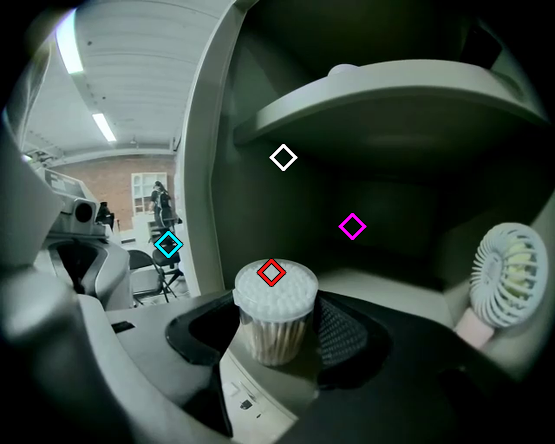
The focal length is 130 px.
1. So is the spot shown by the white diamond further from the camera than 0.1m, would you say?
Yes
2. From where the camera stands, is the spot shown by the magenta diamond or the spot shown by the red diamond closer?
spot shown by the red diamond
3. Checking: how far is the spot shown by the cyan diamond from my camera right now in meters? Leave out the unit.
1.280
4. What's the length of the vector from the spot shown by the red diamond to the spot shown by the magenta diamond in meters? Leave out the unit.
0.361
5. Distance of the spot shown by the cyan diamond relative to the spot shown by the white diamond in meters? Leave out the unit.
1.730
